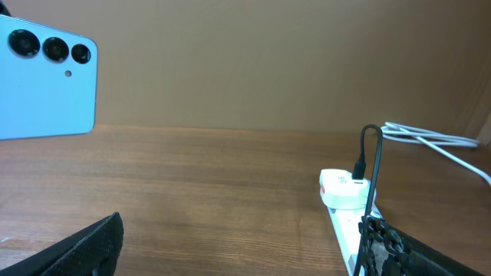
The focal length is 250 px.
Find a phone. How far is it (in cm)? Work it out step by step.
Location: (48, 56)
Endpoints: (48, 27), (48, 136)
Apparent size = 136 − 27 = 109 px
Physical size ≈ 6.9 cm
Distance from the camera = focal length × physical size ÷ apparent size = 250 × 6.9 ÷ 109 = 15.8 cm
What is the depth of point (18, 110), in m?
0.151
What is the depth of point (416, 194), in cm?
42.1
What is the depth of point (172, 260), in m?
0.295
